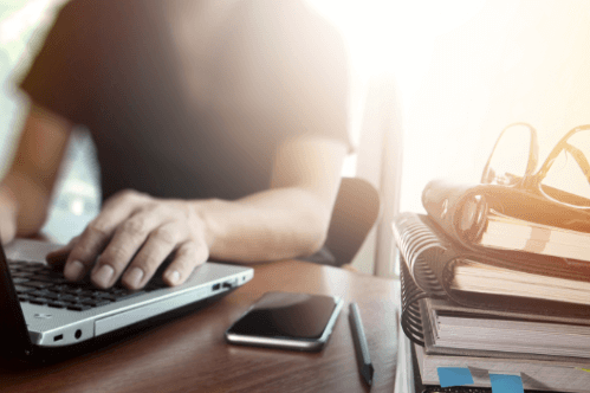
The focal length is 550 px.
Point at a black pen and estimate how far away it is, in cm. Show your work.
Pixel: (361, 345)
Edge pixels: (351, 302), (369, 385)
Span in the image = sqrt((369 - 351)**2 + (385 - 302)**2) = 85 px
Real span ~ 6.3 cm
Distance = focal length * real span / span in the image = 550 * 6.3 / 85 = 40.8 cm
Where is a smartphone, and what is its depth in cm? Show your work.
Pixel: (287, 321)
Edge pixels: (225, 332), (338, 314)
Span in the image = sqrt((338 - 225)**2 + (332 - 314)**2) = 114 px
Real span ~ 9.3 cm
Distance = focal length * real span / span in the image = 550 * 9.3 / 114 = 44.9 cm
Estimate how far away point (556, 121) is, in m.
0.603
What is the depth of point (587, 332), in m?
0.302
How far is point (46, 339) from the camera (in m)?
0.339
